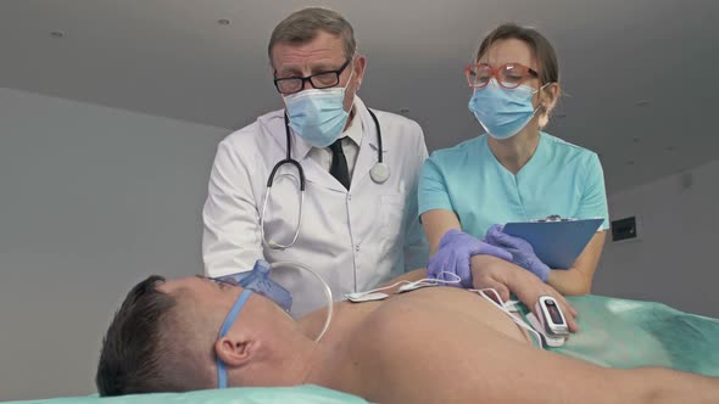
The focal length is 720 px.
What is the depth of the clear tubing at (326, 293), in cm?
127.2
